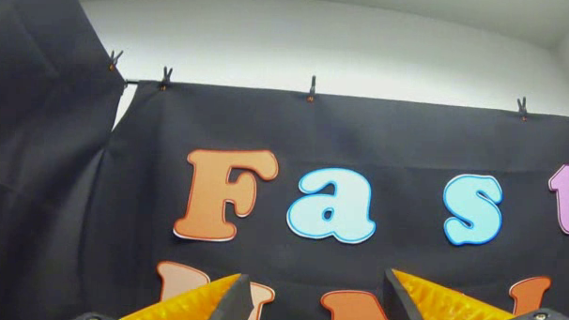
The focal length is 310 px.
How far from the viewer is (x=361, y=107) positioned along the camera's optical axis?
0.861 m

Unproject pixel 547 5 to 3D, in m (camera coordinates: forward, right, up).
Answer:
(1.074, 1.677, 1.057)

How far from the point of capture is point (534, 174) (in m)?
0.684

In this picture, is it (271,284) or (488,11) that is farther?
(488,11)

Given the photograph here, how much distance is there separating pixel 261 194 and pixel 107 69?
676mm

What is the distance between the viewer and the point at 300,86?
100.6cm

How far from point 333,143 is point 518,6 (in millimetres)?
1683

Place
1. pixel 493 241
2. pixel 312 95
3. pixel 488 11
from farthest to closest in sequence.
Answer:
1. pixel 488 11
2. pixel 312 95
3. pixel 493 241

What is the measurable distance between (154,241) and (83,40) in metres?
0.666

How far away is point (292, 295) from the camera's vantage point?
1.995ft

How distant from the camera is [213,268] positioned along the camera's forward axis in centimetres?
65.6

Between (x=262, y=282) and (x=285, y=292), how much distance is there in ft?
0.189

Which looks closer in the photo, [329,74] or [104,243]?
[104,243]

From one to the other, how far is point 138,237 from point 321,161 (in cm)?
54.4

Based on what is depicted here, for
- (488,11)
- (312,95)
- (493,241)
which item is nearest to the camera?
(493,241)

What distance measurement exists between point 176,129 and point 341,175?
50.8 centimetres

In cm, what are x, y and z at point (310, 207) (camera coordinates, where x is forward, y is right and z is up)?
(71.5, 6.1, -13.3)

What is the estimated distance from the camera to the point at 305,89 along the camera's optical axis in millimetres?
976

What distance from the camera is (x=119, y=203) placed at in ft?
2.400

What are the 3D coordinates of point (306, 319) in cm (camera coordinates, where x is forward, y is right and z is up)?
(57.4, 3.7, -40.6)

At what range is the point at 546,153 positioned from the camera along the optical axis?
712 mm

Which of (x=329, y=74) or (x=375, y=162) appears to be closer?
(x=375, y=162)

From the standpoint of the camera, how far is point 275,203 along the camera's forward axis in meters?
0.733
